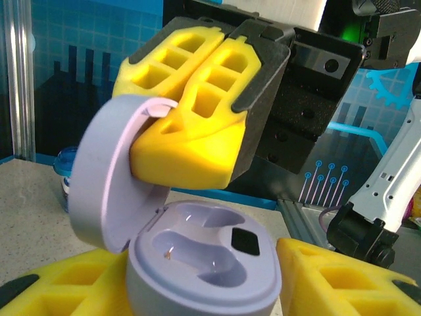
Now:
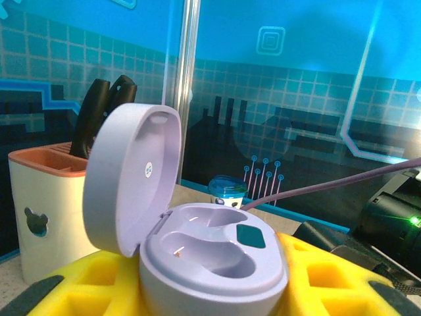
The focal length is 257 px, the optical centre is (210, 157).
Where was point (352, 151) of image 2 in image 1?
hidden
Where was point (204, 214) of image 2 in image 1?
moved
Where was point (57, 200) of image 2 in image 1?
out of view
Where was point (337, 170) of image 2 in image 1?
hidden
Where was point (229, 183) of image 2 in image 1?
hidden
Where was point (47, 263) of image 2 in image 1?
out of view
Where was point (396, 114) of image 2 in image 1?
hidden
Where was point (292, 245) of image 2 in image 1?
on the gripper
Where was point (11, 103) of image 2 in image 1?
out of view
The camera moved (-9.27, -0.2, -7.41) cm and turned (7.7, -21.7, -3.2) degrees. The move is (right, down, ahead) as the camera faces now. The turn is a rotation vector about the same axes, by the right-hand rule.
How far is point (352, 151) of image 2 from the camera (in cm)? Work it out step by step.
Match in image 1: hidden, so can't triangulate
Depth ≈ 68.9 cm
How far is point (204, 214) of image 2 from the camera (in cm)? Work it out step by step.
Match in image 1: it moved, so can't triangulate
Depth ≈ 8.6 cm
